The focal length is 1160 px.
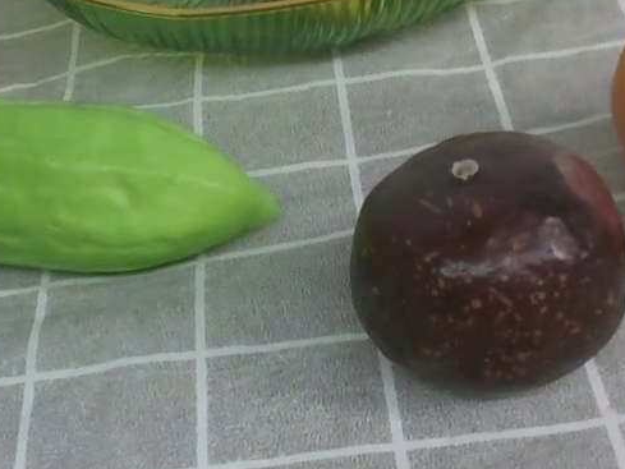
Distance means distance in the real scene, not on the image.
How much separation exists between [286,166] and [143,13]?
7.8 centimetres

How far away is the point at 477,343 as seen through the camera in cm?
26.5

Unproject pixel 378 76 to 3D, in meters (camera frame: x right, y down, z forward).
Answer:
(0.022, -0.053, 0.400)

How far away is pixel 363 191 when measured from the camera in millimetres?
355

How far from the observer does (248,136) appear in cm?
38.4

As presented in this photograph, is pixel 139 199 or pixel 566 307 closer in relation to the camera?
pixel 566 307

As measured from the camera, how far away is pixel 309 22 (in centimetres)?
38.7

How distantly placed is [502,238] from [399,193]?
0.029 metres

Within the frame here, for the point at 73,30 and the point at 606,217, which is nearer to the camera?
the point at 606,217

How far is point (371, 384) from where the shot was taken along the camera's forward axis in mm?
294

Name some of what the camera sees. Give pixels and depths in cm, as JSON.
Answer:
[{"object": "dark fruit", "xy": [491, 260], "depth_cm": 26.0}]

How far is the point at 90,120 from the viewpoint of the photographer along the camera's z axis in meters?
0.323

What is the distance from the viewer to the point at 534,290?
26.1 centimetres

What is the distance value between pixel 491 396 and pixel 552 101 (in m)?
0.127

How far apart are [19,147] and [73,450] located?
8.7 centimetres

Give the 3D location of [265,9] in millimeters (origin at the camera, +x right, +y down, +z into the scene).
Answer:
(-16, -72, 379)

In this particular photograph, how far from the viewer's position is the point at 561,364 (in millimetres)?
273

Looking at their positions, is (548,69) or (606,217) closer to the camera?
(606,217)
